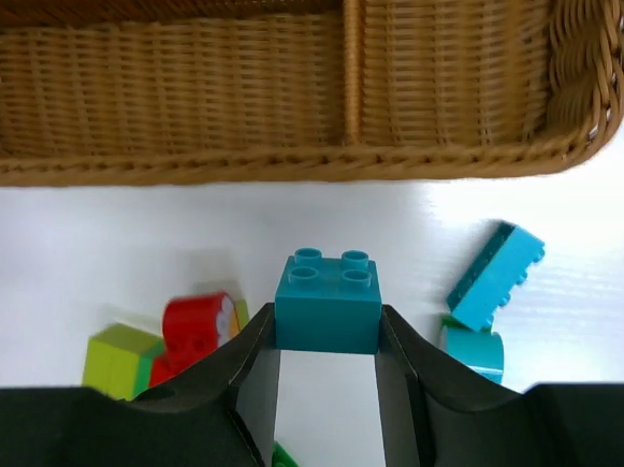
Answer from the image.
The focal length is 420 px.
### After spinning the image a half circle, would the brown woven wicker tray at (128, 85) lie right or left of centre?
right

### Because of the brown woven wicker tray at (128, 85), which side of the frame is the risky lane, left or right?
left

